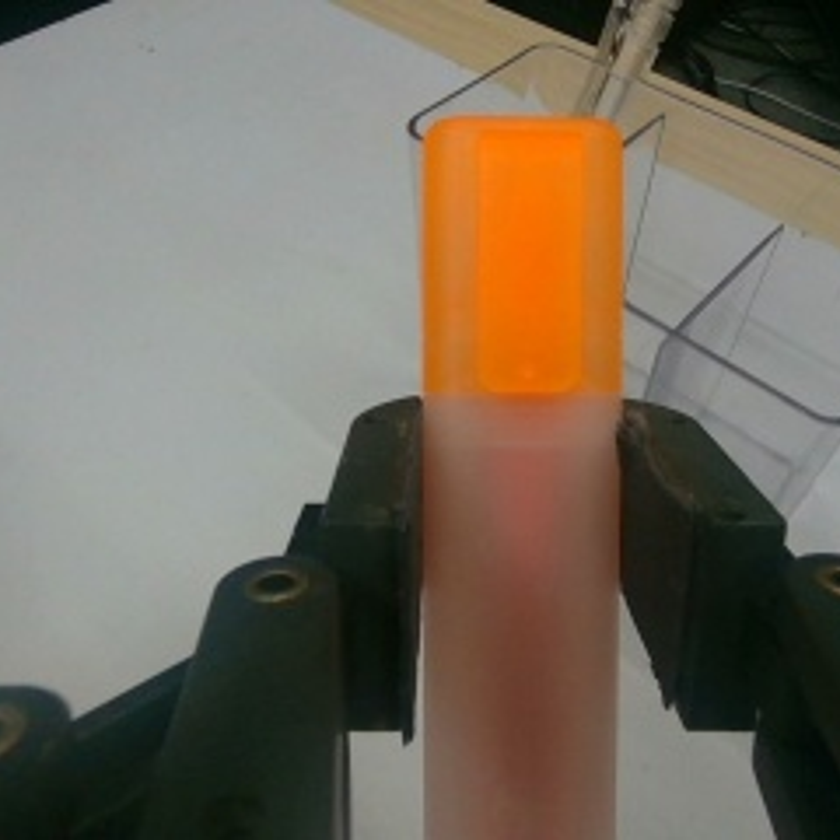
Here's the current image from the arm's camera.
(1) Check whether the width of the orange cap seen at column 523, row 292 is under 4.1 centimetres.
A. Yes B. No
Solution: A.
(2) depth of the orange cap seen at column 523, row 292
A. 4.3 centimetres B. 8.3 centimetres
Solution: B.
